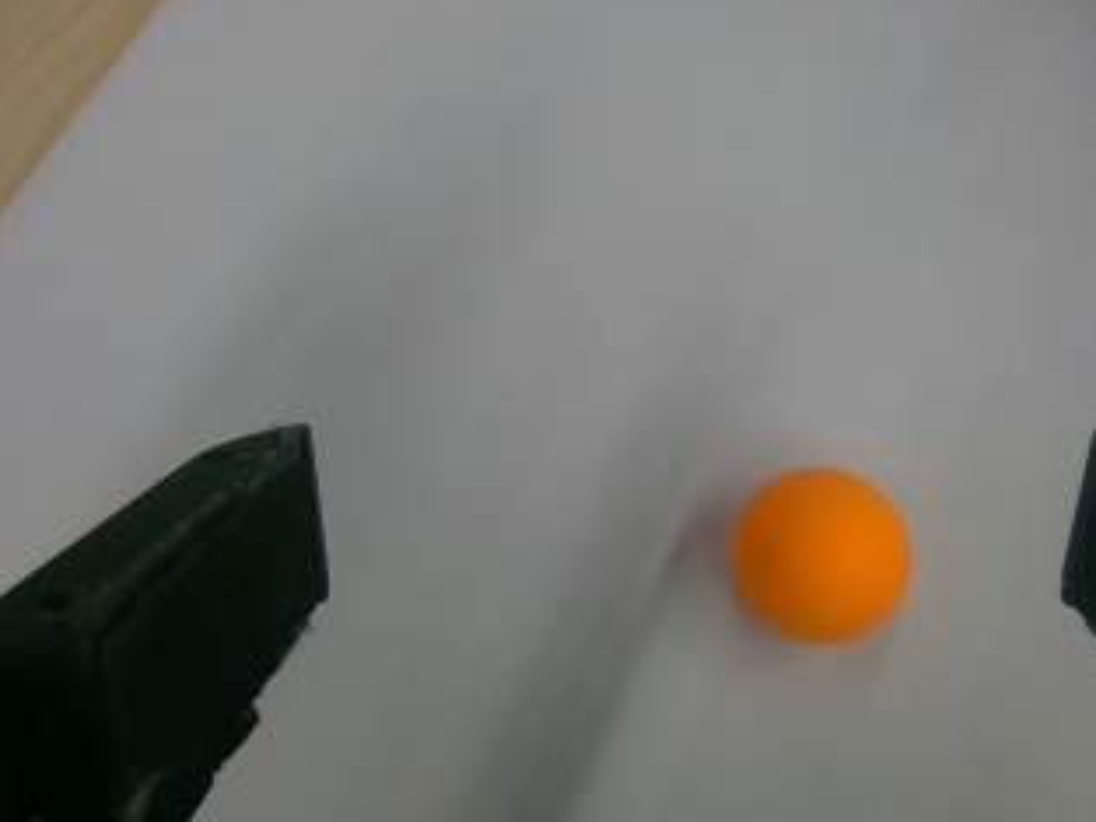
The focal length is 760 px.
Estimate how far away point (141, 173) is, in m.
0.233
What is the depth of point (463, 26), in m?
0.250
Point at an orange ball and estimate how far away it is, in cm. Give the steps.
Position in the image: (821, 533)
Edges: (733, 556), (908, 556)
Size in pixels = 908 - 733 = 175 px
Real size ≈ 3.9 cm
Distance = focal length * real size / size in pixels = 760 * 3.9 / 175 = 16.9 cm
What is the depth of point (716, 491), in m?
0.206
